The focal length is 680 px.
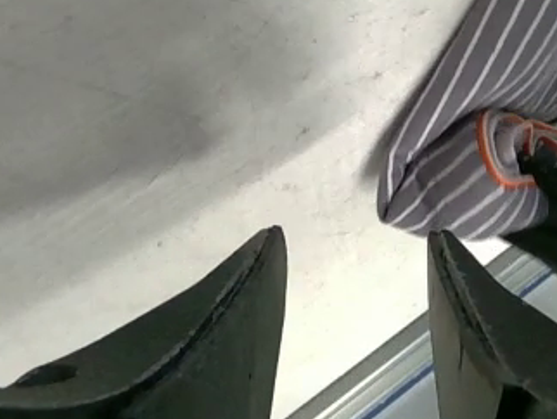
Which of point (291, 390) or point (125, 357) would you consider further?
point (291, 390)

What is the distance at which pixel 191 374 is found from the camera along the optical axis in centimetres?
7.9

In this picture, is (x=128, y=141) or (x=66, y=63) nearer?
(x=66, y=63)

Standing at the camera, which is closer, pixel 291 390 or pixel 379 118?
pixel 379 118

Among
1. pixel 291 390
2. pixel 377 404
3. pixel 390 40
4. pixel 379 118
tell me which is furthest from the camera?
pixel 377 404

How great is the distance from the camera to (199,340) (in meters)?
0.089

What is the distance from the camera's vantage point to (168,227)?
0.570 ft

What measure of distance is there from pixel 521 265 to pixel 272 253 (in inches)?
12.28

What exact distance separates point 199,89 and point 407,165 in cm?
8.2

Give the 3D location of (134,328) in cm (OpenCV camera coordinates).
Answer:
(-1.9, 1.6, 9.6)

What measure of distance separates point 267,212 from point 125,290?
0.042 meters

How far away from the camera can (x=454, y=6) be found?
171mm

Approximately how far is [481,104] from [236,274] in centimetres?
11.2

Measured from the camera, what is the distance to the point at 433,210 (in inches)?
7.92

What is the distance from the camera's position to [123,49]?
12.7 cm

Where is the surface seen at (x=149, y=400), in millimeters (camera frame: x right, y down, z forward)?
(-12, 17, 66)

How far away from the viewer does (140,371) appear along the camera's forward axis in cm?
7.8

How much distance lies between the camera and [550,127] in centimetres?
21.5

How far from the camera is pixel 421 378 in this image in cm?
43.4

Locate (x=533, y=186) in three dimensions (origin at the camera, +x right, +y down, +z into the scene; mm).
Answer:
(77, -7, 198)

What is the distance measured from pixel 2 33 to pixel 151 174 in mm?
51

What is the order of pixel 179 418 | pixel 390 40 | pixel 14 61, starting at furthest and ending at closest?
pixel 390 40 > pixel 14 61 > pixel 179 418
